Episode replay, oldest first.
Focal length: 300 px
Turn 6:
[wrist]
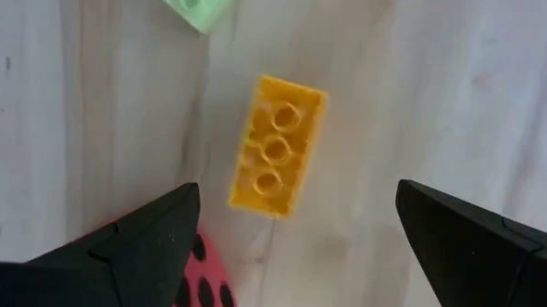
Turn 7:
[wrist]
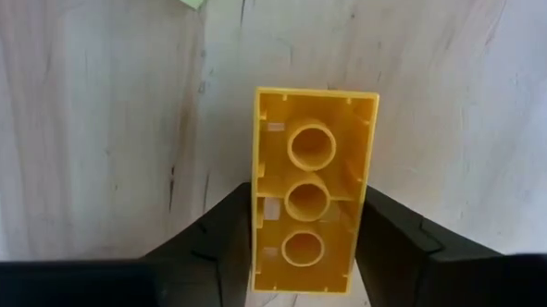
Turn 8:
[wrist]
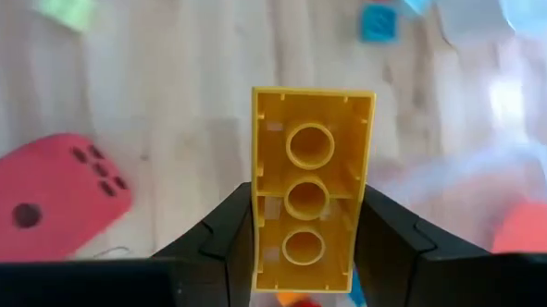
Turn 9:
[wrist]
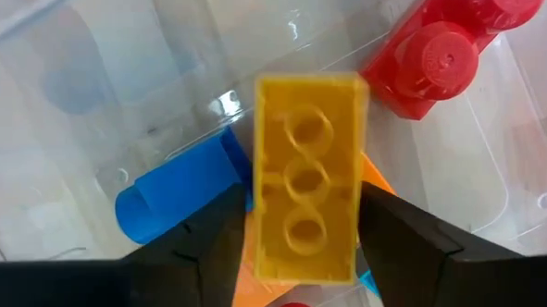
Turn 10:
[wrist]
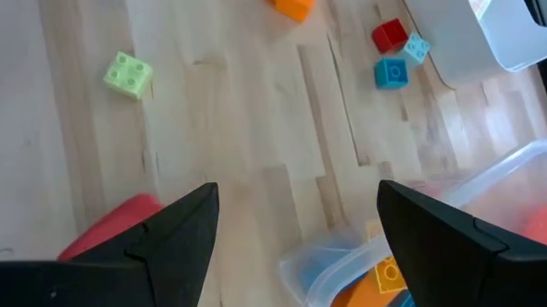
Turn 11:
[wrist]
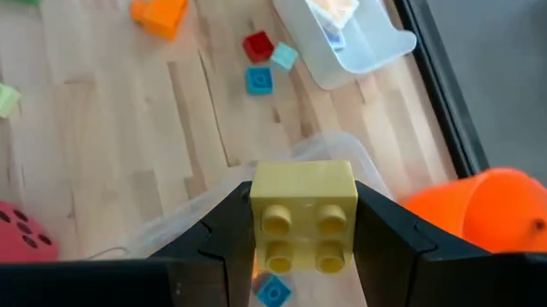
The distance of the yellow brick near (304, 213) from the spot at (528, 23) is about 273.2 cm.
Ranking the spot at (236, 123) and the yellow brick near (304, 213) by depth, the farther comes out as the spot at (236, 123).
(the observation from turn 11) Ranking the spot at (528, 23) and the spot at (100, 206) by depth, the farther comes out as the spot at (528, 23).
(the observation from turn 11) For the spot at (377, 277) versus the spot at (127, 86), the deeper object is the spot at (127, 86).
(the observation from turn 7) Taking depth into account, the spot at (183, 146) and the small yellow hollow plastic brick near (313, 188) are 4.5 cm apart.
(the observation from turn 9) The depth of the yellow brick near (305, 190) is 9.2 cm.
